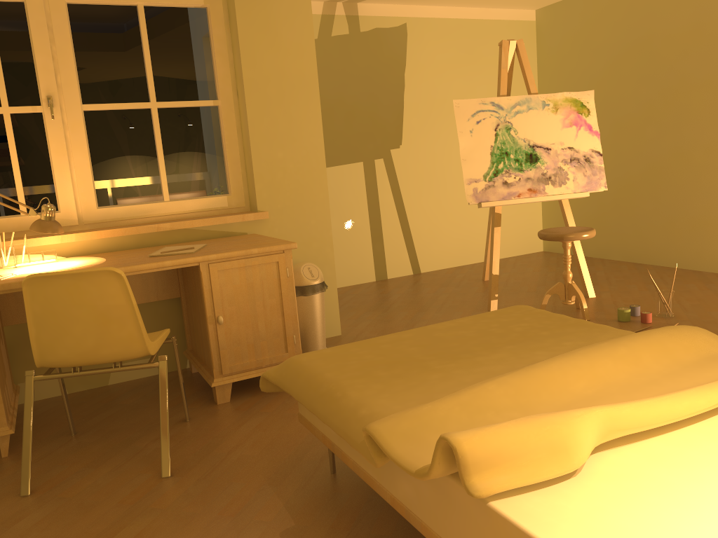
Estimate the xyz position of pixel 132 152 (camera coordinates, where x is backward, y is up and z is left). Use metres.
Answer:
(-3.44, 0.65, 1.25)

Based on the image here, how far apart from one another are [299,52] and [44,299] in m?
2.11

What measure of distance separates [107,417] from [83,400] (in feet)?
1.12

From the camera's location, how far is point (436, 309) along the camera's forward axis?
14.5 ft

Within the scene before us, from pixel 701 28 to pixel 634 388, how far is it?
4.09 m

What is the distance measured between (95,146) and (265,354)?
1476 millimetres

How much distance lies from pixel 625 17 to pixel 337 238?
3.05m

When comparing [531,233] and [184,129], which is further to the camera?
[531,233]

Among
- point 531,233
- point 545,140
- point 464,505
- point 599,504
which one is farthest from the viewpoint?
point 531,233

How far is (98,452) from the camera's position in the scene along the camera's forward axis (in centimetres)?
254

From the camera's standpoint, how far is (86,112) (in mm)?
3310

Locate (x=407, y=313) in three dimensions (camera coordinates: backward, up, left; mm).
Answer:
(-4382, -314, -338)

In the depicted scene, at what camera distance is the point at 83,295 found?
2.24 m

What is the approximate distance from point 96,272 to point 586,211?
4851 millimetres

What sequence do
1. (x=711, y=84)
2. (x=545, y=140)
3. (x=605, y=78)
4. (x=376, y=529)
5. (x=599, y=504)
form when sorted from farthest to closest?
1. (x=605, y=78)
2. (x=711, y=84)
3. (x=545, y=140)
4. (x=376, y=529)
5. (x=599, y=504)

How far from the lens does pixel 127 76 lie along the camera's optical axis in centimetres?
338

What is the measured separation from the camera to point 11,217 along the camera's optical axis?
10.4ft

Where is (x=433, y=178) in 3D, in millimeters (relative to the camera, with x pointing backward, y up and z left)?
(-5799, 847, -696)

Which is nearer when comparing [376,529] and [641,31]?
[376,529]

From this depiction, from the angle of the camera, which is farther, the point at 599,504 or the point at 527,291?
the point at 527,291

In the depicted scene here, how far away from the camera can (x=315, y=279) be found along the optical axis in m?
3.54

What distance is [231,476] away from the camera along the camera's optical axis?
2.24 metres

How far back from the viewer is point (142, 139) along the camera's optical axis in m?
3.45
